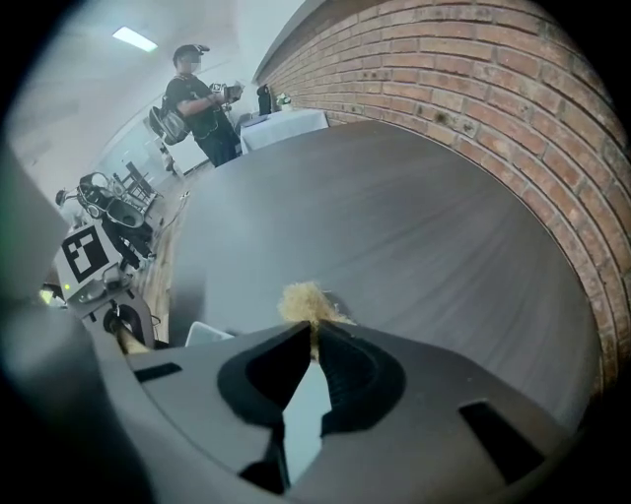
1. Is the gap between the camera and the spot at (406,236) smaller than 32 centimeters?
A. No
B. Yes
B. Yes
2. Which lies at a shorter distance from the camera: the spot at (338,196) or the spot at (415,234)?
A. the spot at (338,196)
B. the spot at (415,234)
B. the spot at (415,234)
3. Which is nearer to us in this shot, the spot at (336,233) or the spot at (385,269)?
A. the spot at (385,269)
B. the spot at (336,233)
A. the spot at (385,269)
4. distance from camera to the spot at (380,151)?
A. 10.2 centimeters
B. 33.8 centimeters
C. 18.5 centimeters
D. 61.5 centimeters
B. 33.8 centimeters
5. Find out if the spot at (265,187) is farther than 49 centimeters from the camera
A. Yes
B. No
B. No
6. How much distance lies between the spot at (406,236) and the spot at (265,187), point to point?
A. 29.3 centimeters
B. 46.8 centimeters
A. 29.3 centimeters
